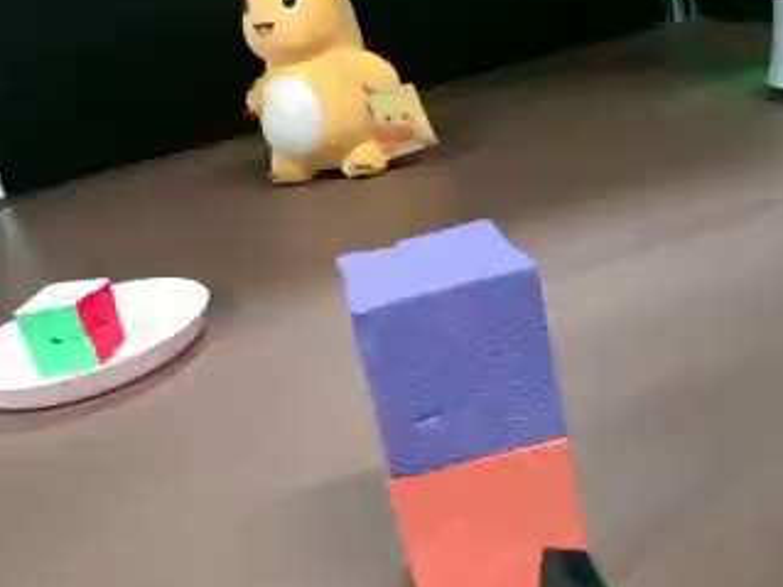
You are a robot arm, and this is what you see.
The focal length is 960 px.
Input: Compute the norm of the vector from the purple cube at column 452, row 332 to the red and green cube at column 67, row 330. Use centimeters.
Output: 39.6 cm
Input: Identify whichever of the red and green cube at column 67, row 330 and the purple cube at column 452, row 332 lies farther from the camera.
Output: the red and green cube
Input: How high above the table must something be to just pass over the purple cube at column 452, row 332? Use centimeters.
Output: 12.4 cm
